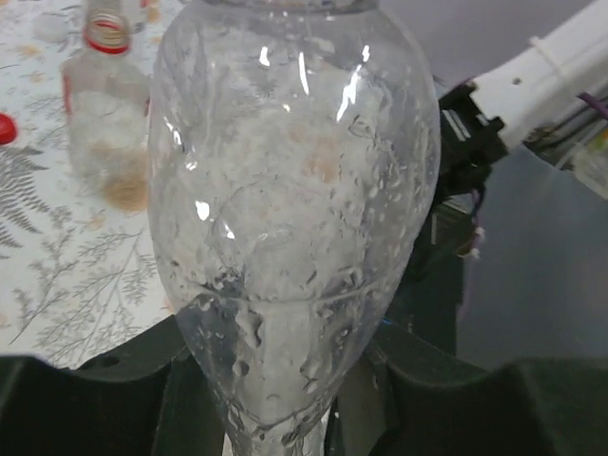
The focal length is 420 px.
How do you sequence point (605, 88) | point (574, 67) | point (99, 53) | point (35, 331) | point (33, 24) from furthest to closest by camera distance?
point (605, 88), point (33, 24), point (574, 67), point (35, 331), point (99, 53)

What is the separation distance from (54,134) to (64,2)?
20.7cm

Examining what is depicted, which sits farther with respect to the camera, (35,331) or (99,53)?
(35,331)

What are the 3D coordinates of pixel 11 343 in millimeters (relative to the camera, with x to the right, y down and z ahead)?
(-208, 82, 288)

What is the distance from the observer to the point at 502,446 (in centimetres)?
3.4

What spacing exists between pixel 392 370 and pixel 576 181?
776mm

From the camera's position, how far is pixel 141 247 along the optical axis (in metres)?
0.364

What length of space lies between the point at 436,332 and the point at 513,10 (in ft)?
1.565

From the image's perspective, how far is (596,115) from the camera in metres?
0.650

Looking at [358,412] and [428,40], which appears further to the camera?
[428,40]

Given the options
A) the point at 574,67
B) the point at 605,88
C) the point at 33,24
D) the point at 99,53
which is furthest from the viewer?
the point at 605,88

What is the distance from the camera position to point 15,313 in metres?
0.300

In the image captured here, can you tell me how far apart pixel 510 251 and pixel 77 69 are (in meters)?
0.516

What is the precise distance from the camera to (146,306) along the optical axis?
338 mm

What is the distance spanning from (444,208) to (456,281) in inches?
4.11

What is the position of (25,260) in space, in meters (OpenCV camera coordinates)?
(-0.219, 0.025, 0.321)

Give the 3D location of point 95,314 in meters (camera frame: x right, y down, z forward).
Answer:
(-0.162, 0.067, 0.320)

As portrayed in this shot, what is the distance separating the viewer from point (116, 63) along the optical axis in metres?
0.285

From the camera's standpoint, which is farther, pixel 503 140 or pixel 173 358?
pixel 503 140

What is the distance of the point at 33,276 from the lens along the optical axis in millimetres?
318

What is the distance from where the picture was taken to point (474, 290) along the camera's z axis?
49.0cm

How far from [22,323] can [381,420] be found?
323 millimetres

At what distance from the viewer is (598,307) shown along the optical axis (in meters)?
0.556
